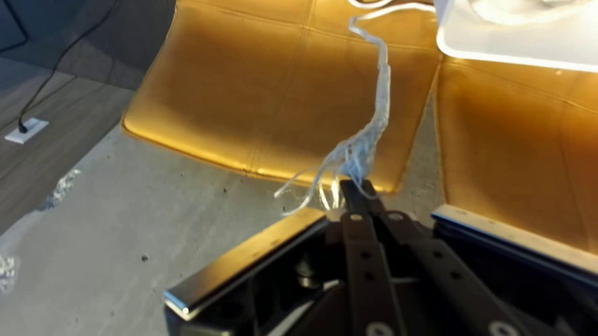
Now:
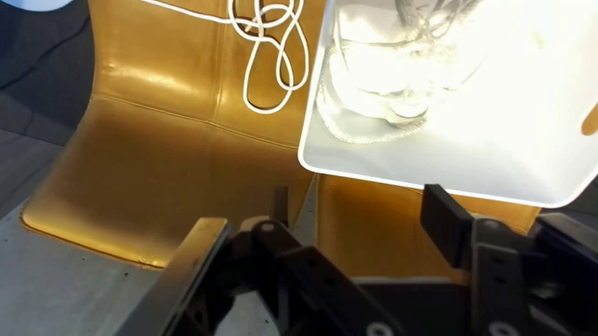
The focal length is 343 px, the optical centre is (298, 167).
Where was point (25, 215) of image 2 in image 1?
[126, 122]
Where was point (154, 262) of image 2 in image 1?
[260, 170]
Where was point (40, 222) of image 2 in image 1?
[142, 128]
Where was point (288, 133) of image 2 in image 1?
[402, 30]
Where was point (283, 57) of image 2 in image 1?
out of view
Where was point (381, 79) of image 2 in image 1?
out of view
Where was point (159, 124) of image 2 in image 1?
[250, 30]
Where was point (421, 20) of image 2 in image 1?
out of view
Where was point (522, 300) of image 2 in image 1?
on the gripper
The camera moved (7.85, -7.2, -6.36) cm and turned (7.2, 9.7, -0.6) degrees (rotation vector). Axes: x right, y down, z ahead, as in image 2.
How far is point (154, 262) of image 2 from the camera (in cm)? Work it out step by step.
Same point in image 1: (260, 170)
Lens distortion: small
Without the rotation = (260, 170) rotated by (-7.2, -9.7, 0.6) degrees = (199, 214)
Disparity in y = 214 - 262 = -48 px
Pixels from centre = 214 - 167 = 47 px
Depth = (focal length * move down - pixels from centre * move ahead) / disparity = (343 * (-7.2) - 47 * (-6.36)) / (-48) = (-2469.6 - (-298.92)) / (-48) = -2170.68 / (-48) = 45.2 cm
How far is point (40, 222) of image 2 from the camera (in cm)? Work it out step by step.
Same point in image 1: (142, 128)
Lens distortion: small
Without the rotation = (142, 128) rotated by (-7.2, -9.7, 0.6) degrees = (67, 168)
Disparity in y = 168 - 222 = -54 px
Pixels from centre = 168 - 167 = 1 px
Depth = (focal length * move down - pixels from centre * move ahead) / disparity = (343 * (-7.2) - 1 * (-6.36)) / (-54) = (-2469.6 - (-6.36)) / (-54) = -2463.24 / (-54) = 45.6 cm
